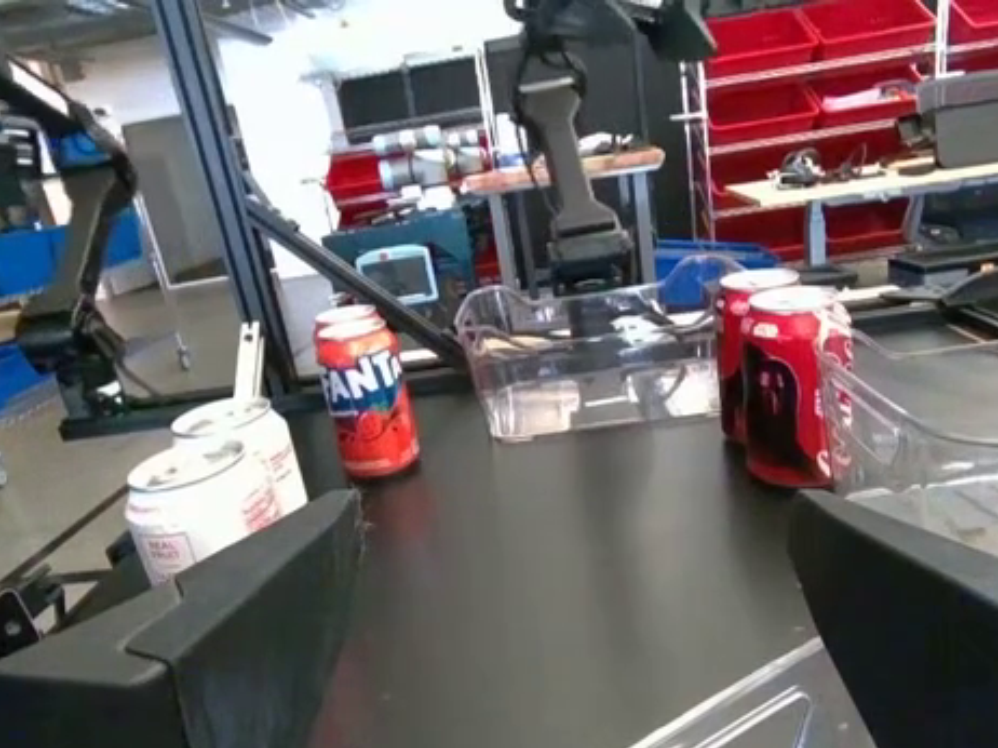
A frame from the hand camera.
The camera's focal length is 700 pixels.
Camera's view: is rightward or leftward the way to push the red Coca-Cola can located at (742, 284) so it ends up touching the soda can located at (230, 420)?

leftward

Would the centre of the photo get closer to the soda can located at (230, 420) if the soda can located at (230, 420) were nudged slightly leftward?

no

Taking min over x of the image's centre point and the red Coca-Cola can located at (742, 284), which would be picked, the object or the centre?

the centre

